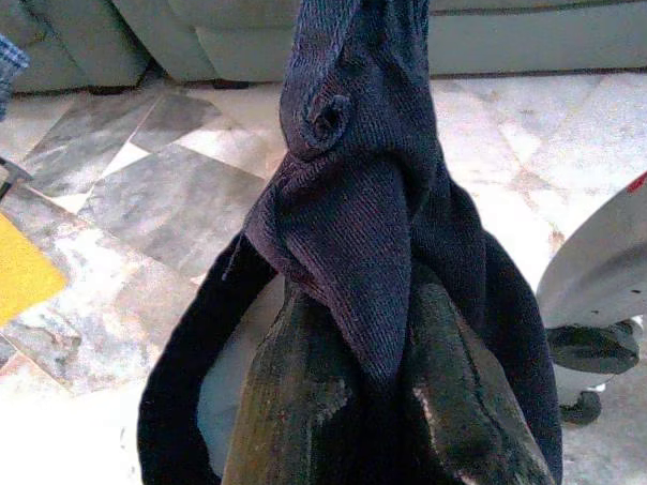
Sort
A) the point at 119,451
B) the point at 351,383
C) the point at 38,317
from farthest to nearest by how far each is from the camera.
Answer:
the point at 38,317 > the point at 119,451 > the point at 351,383

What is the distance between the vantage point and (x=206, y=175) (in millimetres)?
1093

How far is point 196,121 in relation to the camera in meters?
1.21

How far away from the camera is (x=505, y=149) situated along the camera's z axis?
992 millimetres

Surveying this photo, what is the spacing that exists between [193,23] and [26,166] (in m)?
0.65

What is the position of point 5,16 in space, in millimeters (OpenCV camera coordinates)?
(-784, -558, 1061)

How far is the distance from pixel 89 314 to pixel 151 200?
0.31 m

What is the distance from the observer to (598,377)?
0.47m

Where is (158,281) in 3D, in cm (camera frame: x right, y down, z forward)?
(-36.3, 8.4, 94.7)

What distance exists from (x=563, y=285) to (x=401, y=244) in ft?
1.24

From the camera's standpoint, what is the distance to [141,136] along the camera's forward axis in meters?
1.22

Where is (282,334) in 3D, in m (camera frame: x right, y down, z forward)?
(-0.006, 0.014, 0.065)

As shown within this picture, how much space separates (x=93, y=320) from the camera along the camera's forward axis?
0.92 metres

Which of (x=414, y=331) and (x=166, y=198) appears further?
(x=166, y=198)

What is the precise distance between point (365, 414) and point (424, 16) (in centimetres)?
7.7

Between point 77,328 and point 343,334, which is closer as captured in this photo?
point 343,334

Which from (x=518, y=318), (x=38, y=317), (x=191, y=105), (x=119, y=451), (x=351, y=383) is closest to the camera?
(x=351, y=383)

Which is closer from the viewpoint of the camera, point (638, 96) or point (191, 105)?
point (638, 96)

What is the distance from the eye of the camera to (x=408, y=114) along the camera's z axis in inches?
2.92

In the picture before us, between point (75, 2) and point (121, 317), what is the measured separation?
0.80 m

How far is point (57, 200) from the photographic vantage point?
113.1 cm

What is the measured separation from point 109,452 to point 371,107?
898mm

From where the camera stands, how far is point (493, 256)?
0.12 m
